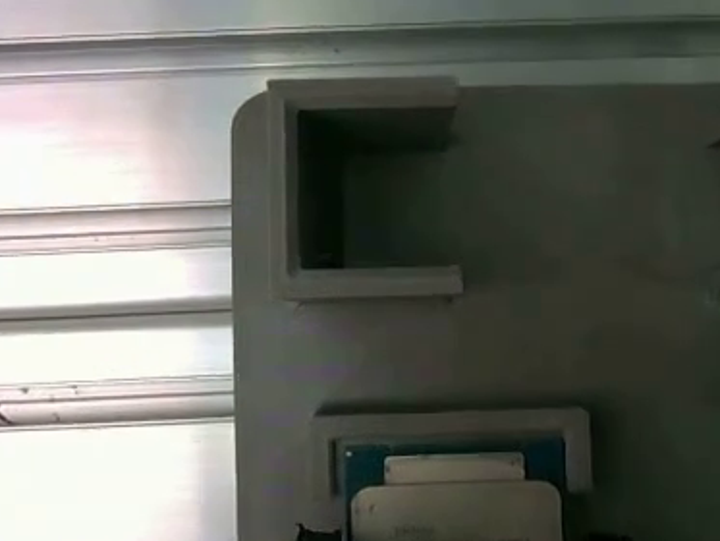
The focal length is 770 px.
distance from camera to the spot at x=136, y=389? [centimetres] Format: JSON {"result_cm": 17.8}
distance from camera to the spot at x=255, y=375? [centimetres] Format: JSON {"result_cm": 17.0}
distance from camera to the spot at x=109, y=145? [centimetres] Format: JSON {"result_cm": 17.9}
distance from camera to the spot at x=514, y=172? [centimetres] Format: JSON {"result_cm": 16.9}
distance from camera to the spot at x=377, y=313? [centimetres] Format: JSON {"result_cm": 16.9}
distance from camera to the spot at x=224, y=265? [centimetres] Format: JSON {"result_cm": 17.7}
